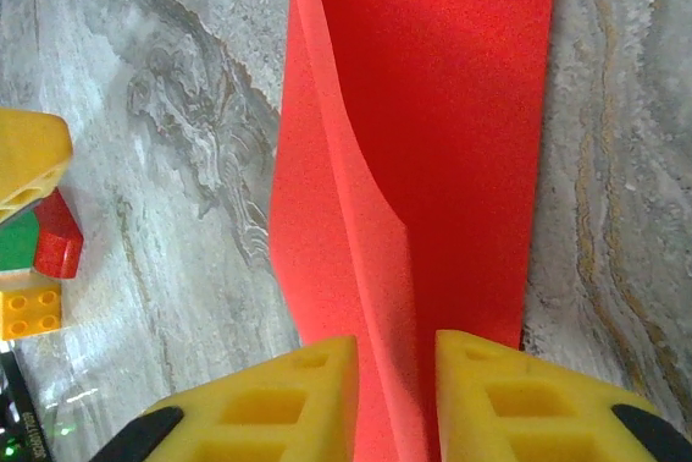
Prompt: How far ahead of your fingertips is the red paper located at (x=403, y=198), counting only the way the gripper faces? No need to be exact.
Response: The red paper located at (x=403, y=198) is 4 cm ahead.

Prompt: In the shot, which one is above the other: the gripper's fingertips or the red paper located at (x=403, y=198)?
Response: The red paper located at (x=403, y=198) appears above the gripper's fingertips in the shot.

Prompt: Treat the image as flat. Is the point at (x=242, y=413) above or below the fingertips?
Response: The point at (x=242, y=413) appears below the fingertips in the image.

